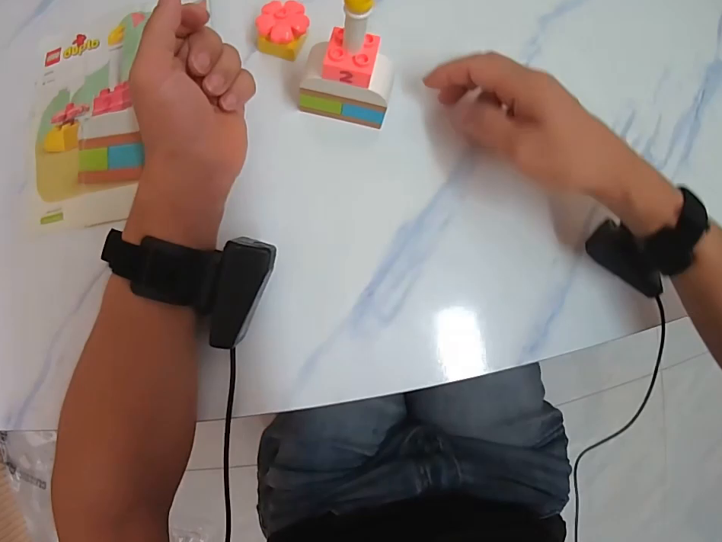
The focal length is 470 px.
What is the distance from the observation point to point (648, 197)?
0.814 ft

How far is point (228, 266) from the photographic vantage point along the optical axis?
0.916 feet

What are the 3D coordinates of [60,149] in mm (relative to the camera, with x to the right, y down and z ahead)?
(-246, -99, 319)

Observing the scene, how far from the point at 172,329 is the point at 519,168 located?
0.23m

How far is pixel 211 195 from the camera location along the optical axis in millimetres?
274

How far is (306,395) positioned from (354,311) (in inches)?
2.67

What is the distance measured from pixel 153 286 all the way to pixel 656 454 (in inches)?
54.43

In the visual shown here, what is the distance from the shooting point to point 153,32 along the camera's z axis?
0.23m

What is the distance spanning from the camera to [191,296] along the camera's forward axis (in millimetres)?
272

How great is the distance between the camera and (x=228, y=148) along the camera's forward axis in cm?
28.1

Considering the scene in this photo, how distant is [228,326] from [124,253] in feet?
0.26

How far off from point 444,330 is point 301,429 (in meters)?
0.20

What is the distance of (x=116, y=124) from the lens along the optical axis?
0.33m

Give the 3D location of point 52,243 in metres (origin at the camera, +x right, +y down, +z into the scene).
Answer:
(-0.245, -0.020, 0.316)

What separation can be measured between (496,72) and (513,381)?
0.941 ft

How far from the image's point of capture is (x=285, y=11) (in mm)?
313

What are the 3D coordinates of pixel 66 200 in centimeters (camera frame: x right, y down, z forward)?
(-23.5, -5.5, 31.9)

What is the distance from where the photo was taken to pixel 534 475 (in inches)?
16.40
